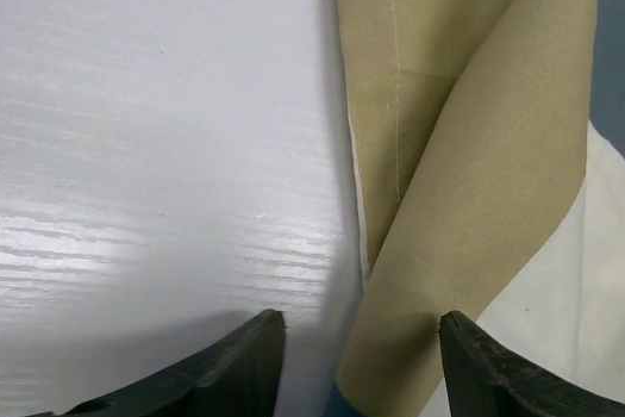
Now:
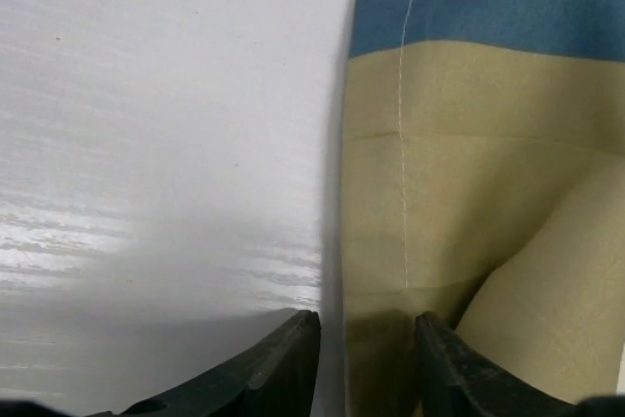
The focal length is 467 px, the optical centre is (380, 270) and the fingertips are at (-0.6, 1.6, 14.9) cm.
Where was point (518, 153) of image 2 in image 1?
out of view
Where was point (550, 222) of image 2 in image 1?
[510, 8]
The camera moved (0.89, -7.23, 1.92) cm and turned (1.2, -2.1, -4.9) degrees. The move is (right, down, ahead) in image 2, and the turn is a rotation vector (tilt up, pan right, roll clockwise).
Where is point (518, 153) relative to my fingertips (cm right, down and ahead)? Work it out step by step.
In image 1: out of view, so can't triangulate
Estimated depth ≈ 16.6 cm
Right of the camera = (x − centre x) × depth ÷ focal length = (518 − 380) × 16.6 ÷ 467 = 4.9 cm
Down from the camera = (y − centre y) × depth ÷ focal length = (153 − 270) × 16.6 ÷ 467 = -4.2 cm
From the fingertips = (right, down, depth) − fingertips = (4.9, -4.2, 16.6) − (-0.6, 1.6, 14.9) = (5.5, -5.8, 1.7) cm
Would the fingertips close on that exact spot? no
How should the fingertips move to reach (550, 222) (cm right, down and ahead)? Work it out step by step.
In image 1: (510, 8)
Lens distortion: small
With the camera's turn undone = (510, 8) rotated by (-1.2, 2.1, 4.9) degrees = (549, 30)
Parallax in y = 30 − 222 = -192 px
Pixels from centre = 30 − 270 = -240 px
Depth = (focal length × move down − pixels from centre × move ahead) ÷ parallax = (467 × (-7.23) − (-240) × 1.92) ÷ (-192) = (-3376.41 − (-460.8)) ÷ (-192) = -2915.61 ÷ (-192) = 15.2 cm
Right of the camera = (x − centre x) × depth ÷ focal length = (550 − 380) × 15.2 ÷ 467 = 5.5 cm
Down from the camera = (y − centre y) × depth ÷ focal length = (222 − 270) × 15.2 ÷ 467 = -1.6 cm
From the fingertips = (right, down, depth) − fingertips = (5.5, -1.6, 15.2) − (-0.6, 1.6, 14.9) = (6.1, -3.2, 0.3) cm
Would the fingertips close on that exact spot? no
